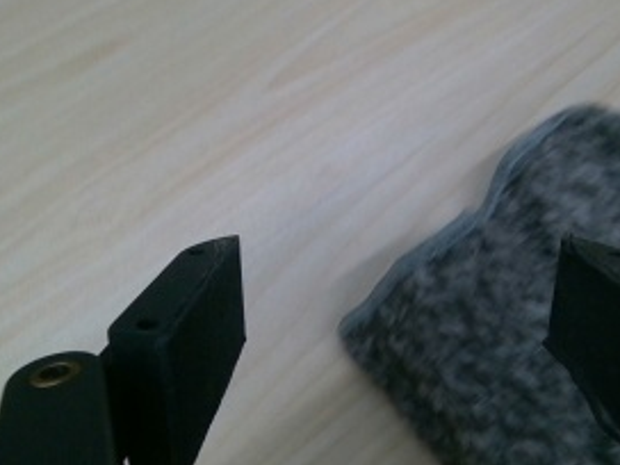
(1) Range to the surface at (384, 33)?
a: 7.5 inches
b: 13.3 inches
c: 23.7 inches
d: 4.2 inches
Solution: a
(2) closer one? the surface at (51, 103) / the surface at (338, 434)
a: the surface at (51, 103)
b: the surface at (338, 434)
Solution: b
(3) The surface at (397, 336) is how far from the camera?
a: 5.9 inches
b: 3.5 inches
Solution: a
